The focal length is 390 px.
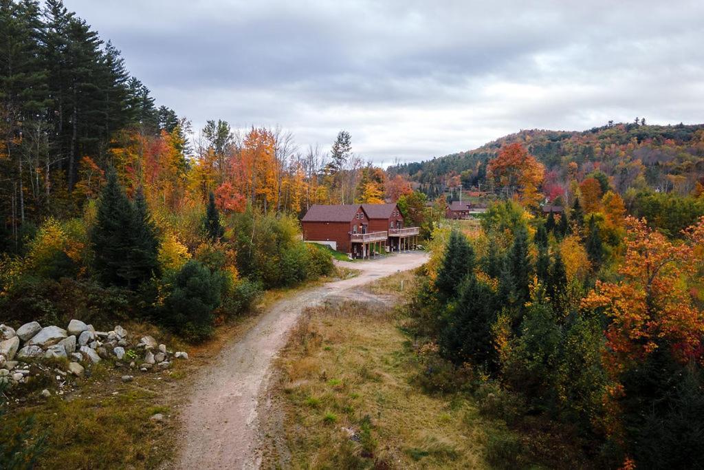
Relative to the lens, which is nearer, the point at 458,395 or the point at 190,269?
the point at 458,395

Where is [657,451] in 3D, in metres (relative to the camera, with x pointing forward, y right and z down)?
(7.77, 6.10, 4.31)

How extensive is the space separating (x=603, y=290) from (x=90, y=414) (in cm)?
1338

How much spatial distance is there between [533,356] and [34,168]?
3181 cm

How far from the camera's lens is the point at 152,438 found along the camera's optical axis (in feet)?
31.1

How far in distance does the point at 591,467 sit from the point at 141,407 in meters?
11.9

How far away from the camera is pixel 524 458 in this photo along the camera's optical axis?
1021cm

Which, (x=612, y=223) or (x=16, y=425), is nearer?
(x=16, y=425)

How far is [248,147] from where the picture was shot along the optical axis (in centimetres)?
4434

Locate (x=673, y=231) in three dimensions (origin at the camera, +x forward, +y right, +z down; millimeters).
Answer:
(49969, 41287, -442)

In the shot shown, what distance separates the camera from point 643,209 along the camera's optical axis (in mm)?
54125

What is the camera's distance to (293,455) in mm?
9344

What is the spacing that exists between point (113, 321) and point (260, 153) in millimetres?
32298

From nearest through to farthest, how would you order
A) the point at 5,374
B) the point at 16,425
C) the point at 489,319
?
the point at 16,425
the point at 5,374
the point at 489,319

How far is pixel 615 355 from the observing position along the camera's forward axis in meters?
9.70

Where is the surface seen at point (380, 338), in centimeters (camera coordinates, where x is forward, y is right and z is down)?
(1952, 143, 517)

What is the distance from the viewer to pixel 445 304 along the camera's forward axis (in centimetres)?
2214

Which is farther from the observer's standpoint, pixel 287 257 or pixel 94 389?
pixel 287 257

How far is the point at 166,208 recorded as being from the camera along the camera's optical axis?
90.4 feet

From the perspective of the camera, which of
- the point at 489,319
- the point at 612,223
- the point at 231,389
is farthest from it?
the point at 612,223

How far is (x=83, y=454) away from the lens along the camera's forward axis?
8.41 metres

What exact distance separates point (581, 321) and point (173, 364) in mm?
14281

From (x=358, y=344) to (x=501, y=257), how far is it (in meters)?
11.9
